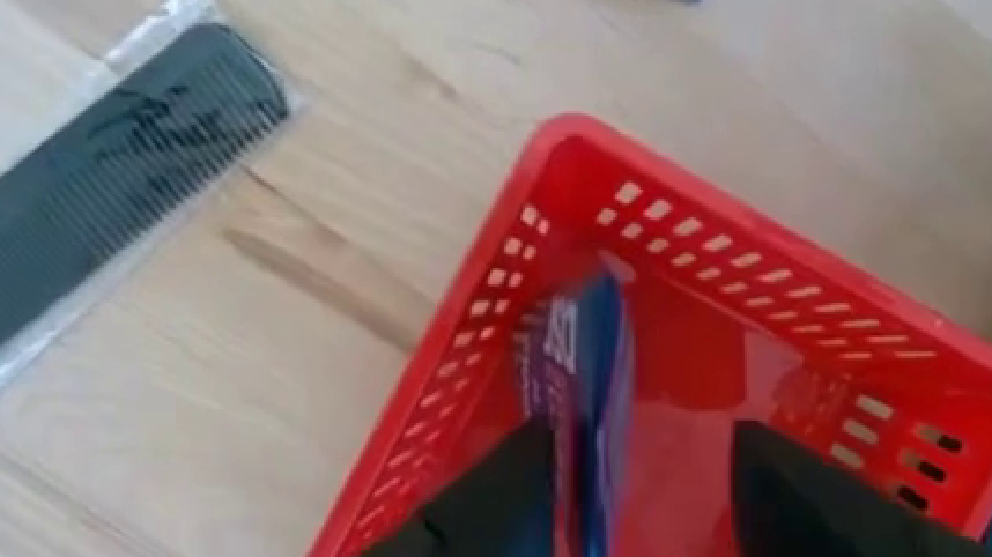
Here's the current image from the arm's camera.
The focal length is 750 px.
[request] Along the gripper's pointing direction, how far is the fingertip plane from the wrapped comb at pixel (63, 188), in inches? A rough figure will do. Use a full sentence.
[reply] The forward distance from the fingertips along the gripper's pointing direction to the wrapped comb at pixel (63, 188) is 3 in.
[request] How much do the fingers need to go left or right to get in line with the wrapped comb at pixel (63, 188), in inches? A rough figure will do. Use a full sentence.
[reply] For the fingers to line up with the wrapped comb at pixel (63, 188), the hand should shift 5 in left.
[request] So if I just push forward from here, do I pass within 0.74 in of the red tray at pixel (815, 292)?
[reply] No
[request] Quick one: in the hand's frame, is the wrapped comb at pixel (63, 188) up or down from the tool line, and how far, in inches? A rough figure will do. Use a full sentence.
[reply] In the gripper's frame, the wrapped comb at pixel (63, 188) sits relative to its pointing line, up or down, at 1 in up.
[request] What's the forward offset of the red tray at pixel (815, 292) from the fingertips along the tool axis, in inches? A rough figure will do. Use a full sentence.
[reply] Depth-wise, along the approach, the red tray at pixel (815, 292) lies in front of the fingers by 2 in.
